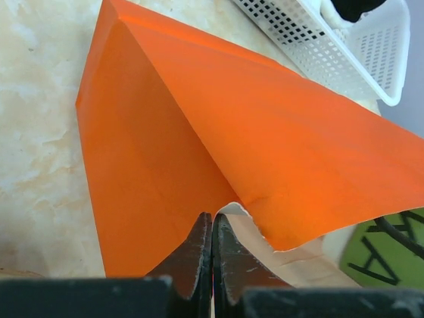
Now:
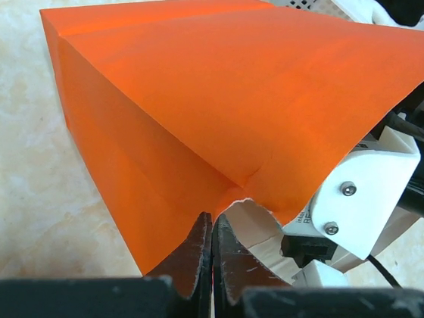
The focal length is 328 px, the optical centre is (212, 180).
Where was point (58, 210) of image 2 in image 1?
out of view
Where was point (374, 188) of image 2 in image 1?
moved
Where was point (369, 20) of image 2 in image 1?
[317, 11]
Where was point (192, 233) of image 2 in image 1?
on the gripper
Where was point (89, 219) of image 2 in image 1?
[24, 195]
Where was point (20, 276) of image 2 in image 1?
out of view
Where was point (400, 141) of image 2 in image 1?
moved
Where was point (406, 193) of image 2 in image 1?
moved
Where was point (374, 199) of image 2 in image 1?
moved
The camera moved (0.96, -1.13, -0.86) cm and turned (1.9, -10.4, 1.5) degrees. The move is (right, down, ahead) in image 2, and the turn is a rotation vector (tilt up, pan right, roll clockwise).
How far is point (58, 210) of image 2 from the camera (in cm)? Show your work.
Match in image 1: out of view, so can't triangulate
Depth ≈ 31.2 cm
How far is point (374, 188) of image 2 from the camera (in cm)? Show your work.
Match in image 1: it moved, so can't triangulate
Depth ≈ 12.2 cm
